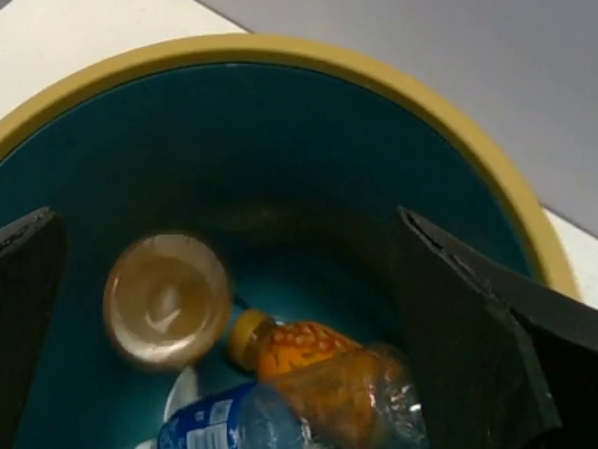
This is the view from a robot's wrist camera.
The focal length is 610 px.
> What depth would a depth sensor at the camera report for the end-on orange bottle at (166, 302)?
13.6 inches
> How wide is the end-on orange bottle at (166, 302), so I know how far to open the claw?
2.9 inches
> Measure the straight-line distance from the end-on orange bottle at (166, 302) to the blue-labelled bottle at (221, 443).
3.8 inches
